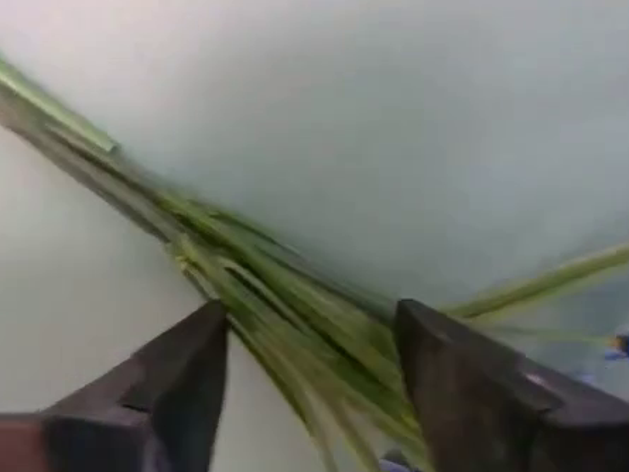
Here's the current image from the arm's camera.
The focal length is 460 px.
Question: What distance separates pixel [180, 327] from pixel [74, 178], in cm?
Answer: 4.1

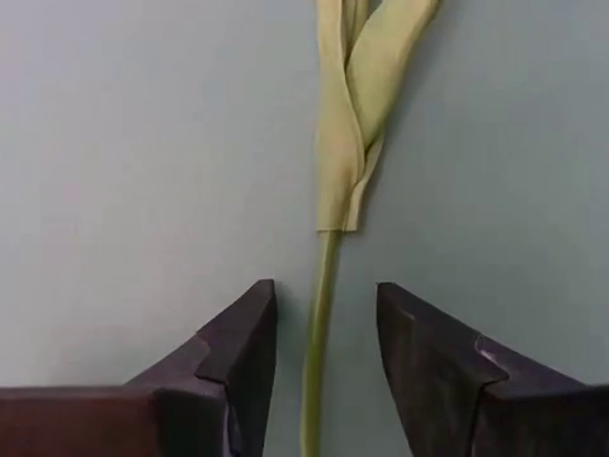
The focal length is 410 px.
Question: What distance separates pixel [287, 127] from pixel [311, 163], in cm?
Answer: 1.2

